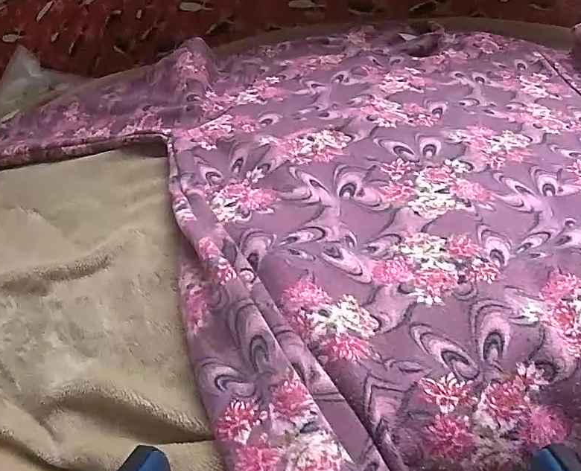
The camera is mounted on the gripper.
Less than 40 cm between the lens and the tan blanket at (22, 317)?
Yes.
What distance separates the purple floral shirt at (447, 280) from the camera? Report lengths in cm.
Somewhere near 23.1 cm.
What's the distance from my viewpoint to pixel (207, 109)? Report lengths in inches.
It's about 16.9 in away.
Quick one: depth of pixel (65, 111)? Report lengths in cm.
It's about 54.4 cm away.
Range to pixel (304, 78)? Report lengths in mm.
454 mm.
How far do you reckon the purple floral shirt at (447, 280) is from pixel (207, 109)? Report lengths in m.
Looks like 0.295 m.
